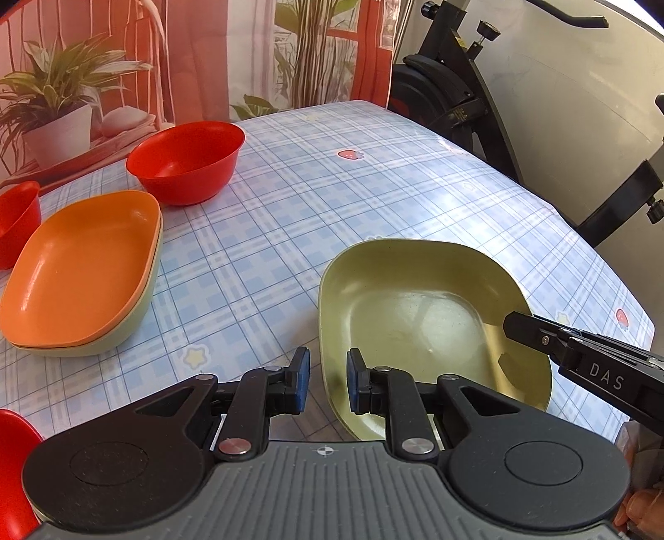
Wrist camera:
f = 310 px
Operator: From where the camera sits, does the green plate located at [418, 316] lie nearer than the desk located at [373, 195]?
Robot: Yes
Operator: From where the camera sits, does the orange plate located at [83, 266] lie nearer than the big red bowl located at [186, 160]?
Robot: Yes
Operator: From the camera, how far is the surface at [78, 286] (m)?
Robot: Around 0.182 metres
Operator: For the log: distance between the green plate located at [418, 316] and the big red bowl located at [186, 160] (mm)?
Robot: Around 278 millimetres
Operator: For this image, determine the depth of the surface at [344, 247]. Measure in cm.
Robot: Around 24.5 centimetres
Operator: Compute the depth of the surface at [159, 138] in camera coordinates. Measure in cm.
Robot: Around 26.6 centimetres
